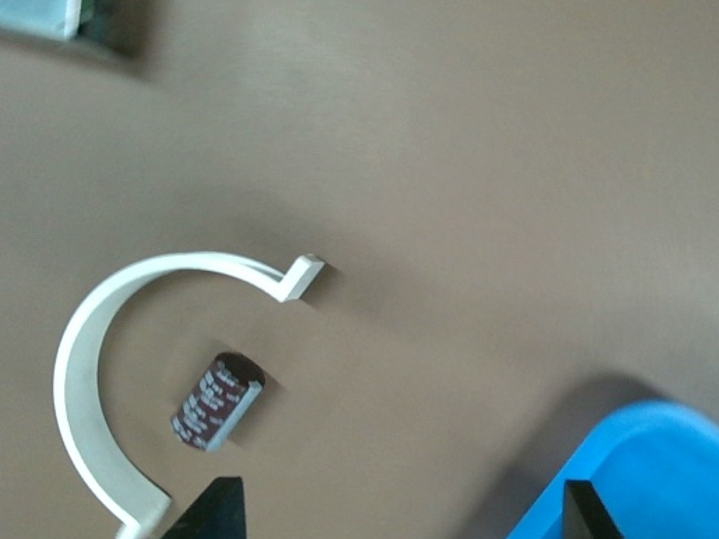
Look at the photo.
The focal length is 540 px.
TCP centering move for the dark brown electrolytic capacitor at (218,402) = Left 10.2 centimeters, up 0.1 centimeters
the dark brown electrolytic capacitor at (218,402) range from camera = 27.7 centimeters
